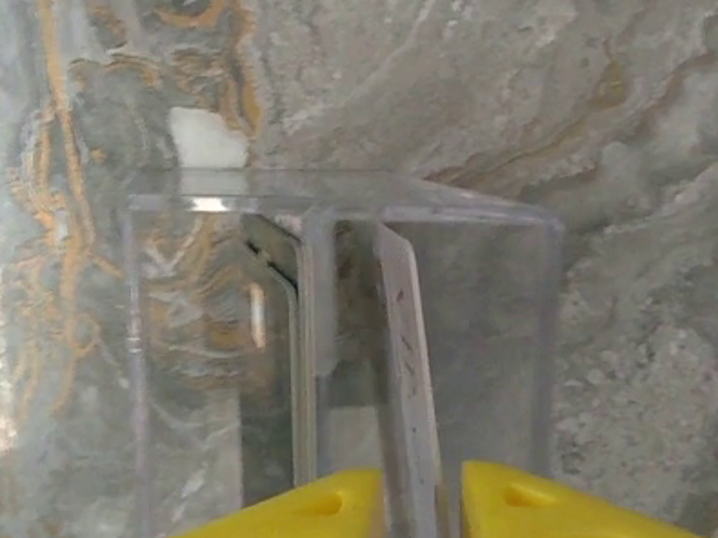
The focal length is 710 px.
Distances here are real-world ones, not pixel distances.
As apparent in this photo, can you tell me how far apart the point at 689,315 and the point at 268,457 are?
10.3 centimetres

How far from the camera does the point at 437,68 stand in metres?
0.15

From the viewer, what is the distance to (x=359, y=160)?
0.16 m

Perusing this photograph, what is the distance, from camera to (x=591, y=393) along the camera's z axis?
16.3 centimetres

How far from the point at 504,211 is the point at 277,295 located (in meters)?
0.05

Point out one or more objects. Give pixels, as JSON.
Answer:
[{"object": "clear box", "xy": [189, 328]}, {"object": "thin credit card", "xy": [402, 346]}]

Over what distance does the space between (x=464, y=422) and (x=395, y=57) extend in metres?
0.08

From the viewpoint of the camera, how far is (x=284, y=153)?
158 mm

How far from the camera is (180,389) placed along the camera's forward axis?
0.17 meters

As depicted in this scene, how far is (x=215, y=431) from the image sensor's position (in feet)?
0.56

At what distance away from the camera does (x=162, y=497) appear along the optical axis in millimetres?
175

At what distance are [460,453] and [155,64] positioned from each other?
0.365 feet

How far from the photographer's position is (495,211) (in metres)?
0.15

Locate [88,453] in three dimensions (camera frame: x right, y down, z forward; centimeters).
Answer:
(-6.3, 4.3, 17.4)

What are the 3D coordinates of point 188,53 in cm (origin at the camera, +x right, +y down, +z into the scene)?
(-3.7, -4.7, 15.5)
